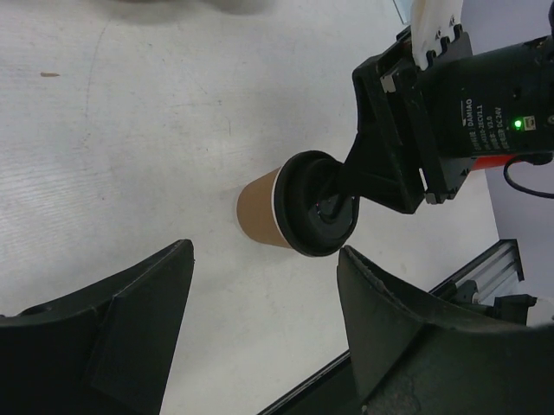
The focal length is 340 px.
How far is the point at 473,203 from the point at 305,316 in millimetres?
452

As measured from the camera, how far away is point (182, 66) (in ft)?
1.07

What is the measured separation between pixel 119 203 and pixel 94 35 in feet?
0.47

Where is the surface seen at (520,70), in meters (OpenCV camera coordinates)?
(0.110, -0.063, 0.151)

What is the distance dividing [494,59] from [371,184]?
10.4 cm

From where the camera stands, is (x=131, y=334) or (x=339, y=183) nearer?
(x=131, y=334)

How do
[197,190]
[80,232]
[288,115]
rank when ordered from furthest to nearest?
[288,115] > [197,190] > [80,232]

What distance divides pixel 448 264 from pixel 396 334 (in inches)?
22.26

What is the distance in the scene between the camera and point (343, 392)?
40.7 cm

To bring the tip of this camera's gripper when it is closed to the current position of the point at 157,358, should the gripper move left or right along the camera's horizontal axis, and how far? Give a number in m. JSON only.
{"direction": "left", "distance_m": 0.033}

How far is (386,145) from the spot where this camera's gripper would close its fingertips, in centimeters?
10.4

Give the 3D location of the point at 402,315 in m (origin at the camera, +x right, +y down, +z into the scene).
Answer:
(0.028, 0.023, 0.074)

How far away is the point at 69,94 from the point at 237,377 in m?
0.29

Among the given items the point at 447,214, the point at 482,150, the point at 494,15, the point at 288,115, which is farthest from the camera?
the point at 494,15

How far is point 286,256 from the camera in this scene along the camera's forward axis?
377 millimetres

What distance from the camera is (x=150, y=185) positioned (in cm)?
29.9

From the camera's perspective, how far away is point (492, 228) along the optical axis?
0.68 metres

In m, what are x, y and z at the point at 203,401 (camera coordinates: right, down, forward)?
(-0.065, 0.174, 0.308)

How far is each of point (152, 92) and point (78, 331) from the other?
0.936ft

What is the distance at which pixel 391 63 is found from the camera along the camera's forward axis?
0.18m

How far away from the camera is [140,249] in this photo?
0.950ft

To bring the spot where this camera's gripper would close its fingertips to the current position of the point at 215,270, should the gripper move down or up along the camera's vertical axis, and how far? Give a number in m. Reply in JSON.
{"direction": "down", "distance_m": 0.039}

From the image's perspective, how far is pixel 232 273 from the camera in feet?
1.11

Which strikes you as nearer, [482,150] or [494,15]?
[482,150]

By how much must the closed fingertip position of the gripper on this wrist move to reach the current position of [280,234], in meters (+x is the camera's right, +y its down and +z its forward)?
(0.009, 0.001, 0.114)

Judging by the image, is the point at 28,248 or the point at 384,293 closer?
the point at 384,293

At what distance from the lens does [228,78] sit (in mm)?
356
